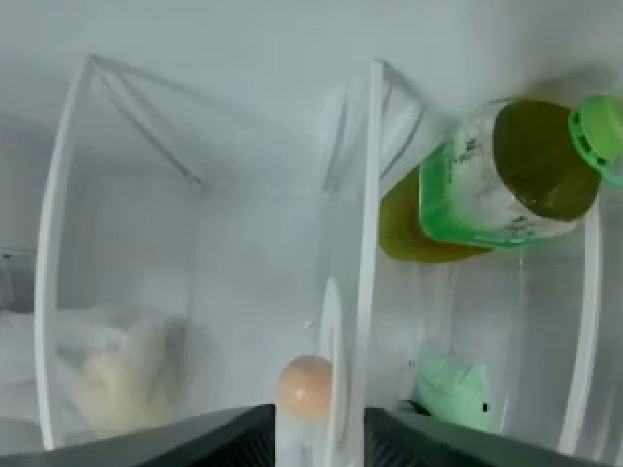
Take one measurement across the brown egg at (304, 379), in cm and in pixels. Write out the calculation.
Real size ≈ 4.0 cm
Endpoints: (304, 356), (304, 417)
Size in pixels = 417 − 356 = 61 px
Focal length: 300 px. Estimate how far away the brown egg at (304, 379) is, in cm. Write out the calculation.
Distance = focal length × real size ÷ size in pixels = 300 × 4.0 ÷ 61 = 19.7 cm
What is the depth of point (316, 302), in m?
0.45
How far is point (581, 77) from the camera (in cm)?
14.5
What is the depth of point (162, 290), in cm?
42.4
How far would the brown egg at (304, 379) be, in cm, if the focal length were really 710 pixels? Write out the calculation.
Distance = focal length × real size ÷ size in pixels = 710 × 4.0 ÷ 61 = 46.6 cm
